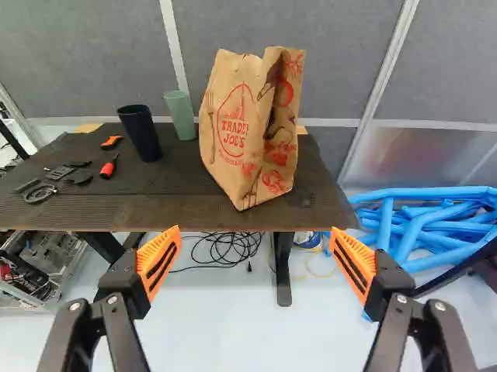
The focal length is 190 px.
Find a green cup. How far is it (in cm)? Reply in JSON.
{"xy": [181, 116], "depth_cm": 68.8}
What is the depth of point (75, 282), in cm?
96.2
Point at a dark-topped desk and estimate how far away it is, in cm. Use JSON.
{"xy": [102, 208], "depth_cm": 47.1}
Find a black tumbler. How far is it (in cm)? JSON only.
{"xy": [140, 132], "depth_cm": 56.4}
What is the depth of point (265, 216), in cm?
46.6
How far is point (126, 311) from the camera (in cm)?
9.8
